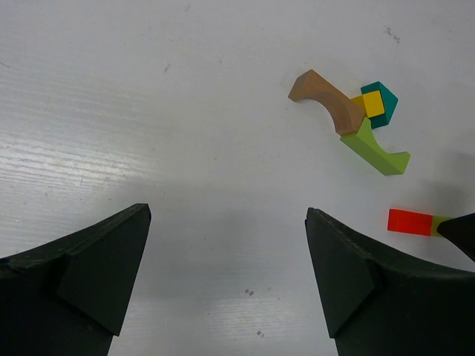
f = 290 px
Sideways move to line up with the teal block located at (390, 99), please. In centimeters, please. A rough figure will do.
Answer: 17 cm right.
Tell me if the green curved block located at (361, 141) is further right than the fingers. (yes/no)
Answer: Yes.
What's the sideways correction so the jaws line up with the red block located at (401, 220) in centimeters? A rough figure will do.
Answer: 19 cm right.
